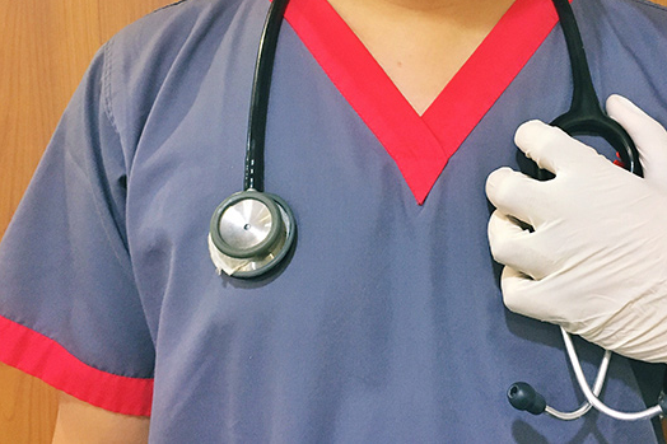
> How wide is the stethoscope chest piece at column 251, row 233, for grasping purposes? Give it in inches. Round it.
approx. 2 inches
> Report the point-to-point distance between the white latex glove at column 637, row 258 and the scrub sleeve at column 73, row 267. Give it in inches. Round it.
approx. 13 inches
